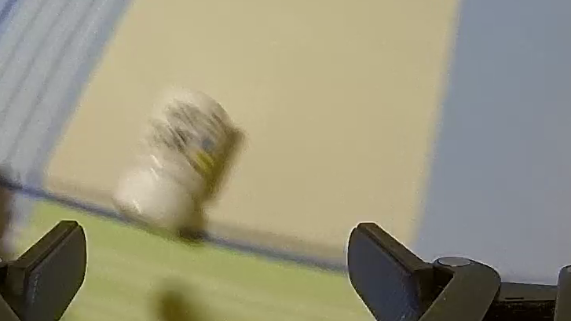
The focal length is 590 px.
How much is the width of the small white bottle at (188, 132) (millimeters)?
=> It's about 27 millimeters across.
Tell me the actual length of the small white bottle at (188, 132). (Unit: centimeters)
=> Around 4.9 centimeters long.
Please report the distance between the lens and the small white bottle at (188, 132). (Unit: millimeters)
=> The depth is 201 millimeters.
